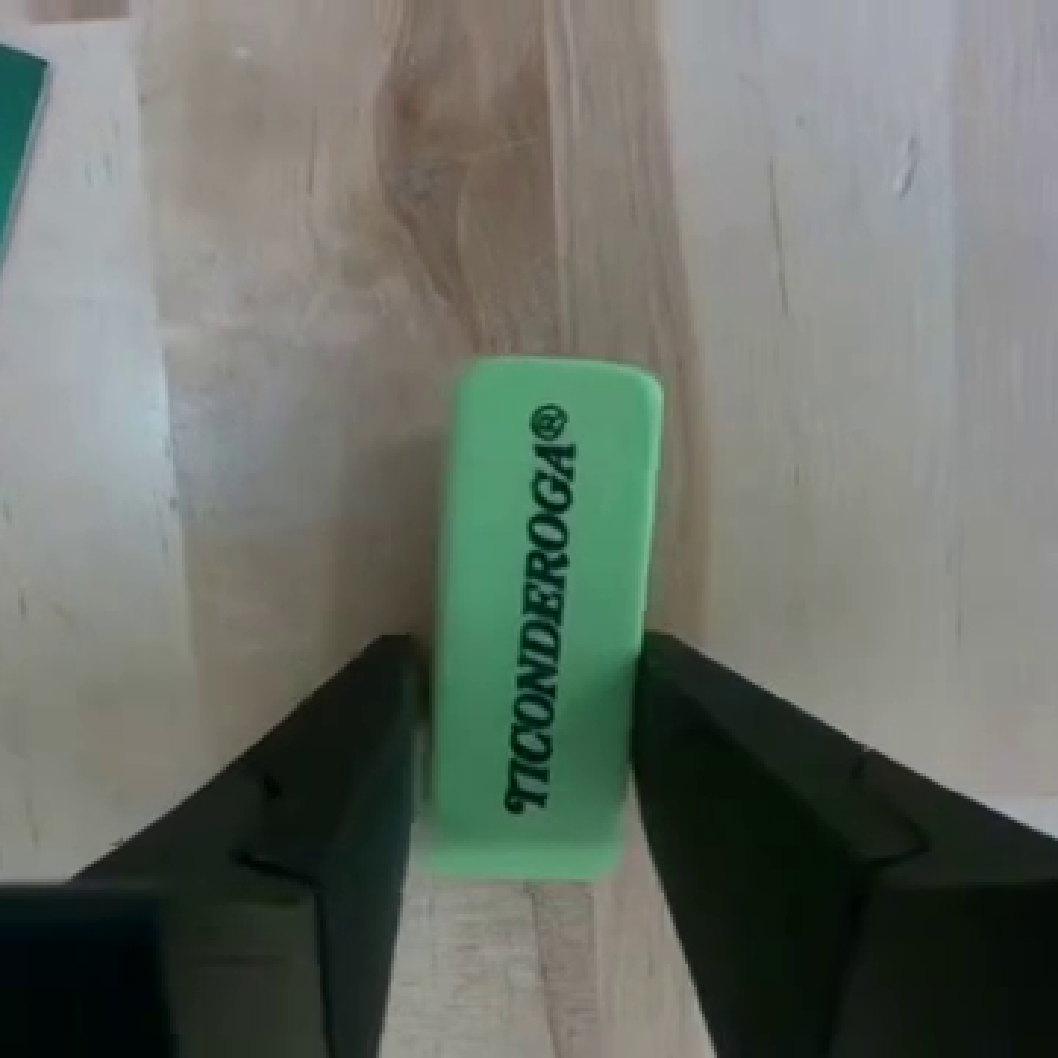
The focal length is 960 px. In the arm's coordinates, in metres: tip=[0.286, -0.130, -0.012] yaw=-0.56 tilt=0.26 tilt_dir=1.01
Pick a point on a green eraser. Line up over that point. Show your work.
Green eraser: at (533, 621)
Going straight down, the gripper lands at: (538, 686)
Offset right in the image ≈ -0.001 m
Offset up in the image ≈ 0.010 m
Image right, in the arm's axes = (cos(yaw), sin(yaw)) = (cos(-0.56), sin(-0.56)) = (0.847, -0.531)
Image up, in the arm's axes = (-sin(yaw), cos(yaw)) = (0.531, 0.847)
Move = offset right × image right + offset up × image up = -0.001 × (0.847, -0.531) + 0.010 × (0.531, 0.847) = (0.004, 0.009) m
Target = tip + move = (0.286, -0.130) + (0.004, 0.009) = (0.290, -0.121) m
Length of the move = √(0.004² + 0.009²) = 0.010 m
Already lined up (within 0.02 m)? 0.010 < 0.02, so yes
